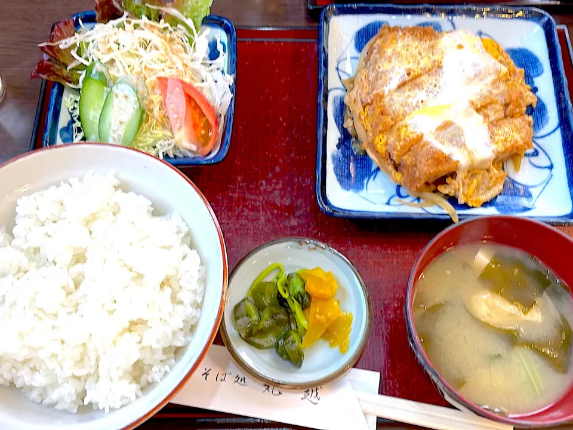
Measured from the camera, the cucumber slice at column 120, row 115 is 419 mm away.
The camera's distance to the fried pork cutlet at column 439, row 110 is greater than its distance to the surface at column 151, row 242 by 67 mm.
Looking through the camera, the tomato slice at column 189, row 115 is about 428 mm away.
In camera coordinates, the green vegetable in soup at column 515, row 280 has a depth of 363 mm.
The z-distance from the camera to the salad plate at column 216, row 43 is 460 mm.
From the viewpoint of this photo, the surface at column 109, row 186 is 360 mm away.
